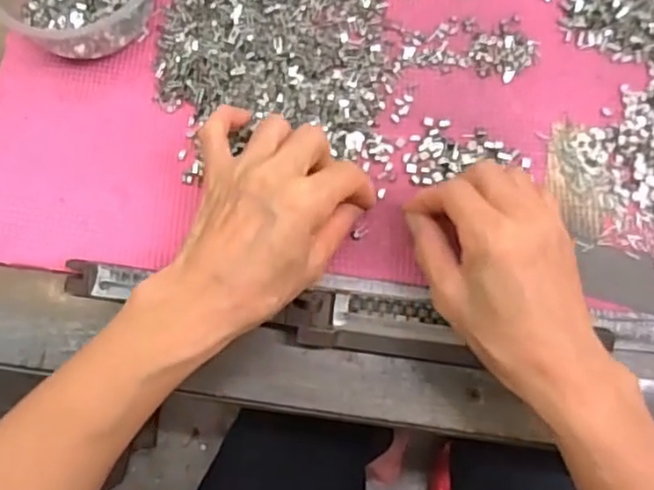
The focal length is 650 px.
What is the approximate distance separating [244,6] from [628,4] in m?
0.254

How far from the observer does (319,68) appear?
41.7 cm

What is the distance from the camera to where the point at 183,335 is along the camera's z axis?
30.9cm

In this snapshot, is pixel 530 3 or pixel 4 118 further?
pixel 530 3

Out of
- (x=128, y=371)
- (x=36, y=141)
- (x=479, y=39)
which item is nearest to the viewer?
(x=128, y=371)

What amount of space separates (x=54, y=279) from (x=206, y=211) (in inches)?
4.69

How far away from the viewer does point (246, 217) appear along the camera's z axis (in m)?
0.322

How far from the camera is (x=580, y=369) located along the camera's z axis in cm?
31.7

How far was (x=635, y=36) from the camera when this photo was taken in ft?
1.455

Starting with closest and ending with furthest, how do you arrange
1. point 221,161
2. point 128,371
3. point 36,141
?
point 128,371 → point 221,161 → point 36,141

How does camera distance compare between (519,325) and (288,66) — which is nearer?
(519,325)

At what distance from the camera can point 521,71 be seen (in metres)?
0.437

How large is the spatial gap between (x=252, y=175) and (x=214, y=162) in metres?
0.030

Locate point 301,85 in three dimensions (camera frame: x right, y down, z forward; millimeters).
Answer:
(-18, -103, 410)

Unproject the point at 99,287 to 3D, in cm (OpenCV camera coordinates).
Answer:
(-13.7, 2.5, 37.6)

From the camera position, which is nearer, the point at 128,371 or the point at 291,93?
the point at 128,371

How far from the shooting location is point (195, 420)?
3.410 feet

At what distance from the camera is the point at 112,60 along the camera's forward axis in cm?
41.7

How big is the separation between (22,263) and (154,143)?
0.110 metres

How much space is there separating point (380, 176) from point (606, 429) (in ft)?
0.602

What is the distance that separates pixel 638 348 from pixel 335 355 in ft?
0.579

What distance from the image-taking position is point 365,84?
0.422 metres

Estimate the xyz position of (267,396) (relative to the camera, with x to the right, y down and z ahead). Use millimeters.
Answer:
(-37, 89, 386)
